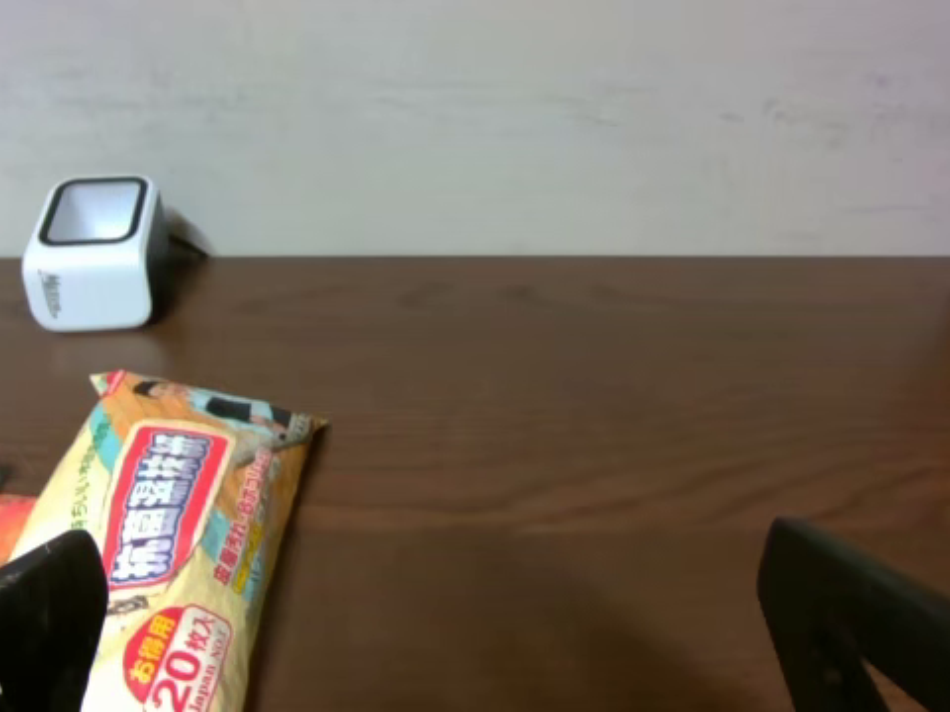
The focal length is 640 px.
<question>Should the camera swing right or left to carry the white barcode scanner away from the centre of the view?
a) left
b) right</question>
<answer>b)</answer>
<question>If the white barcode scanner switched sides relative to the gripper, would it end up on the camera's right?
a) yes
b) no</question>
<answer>a)</answer>
